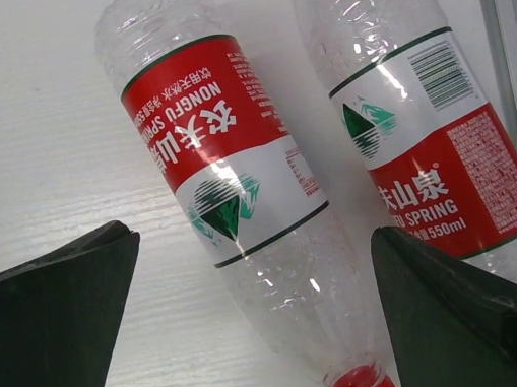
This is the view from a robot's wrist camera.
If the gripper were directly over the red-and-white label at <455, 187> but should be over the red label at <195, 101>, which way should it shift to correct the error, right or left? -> Left.
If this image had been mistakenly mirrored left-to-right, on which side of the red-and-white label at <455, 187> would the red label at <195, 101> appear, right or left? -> Right.
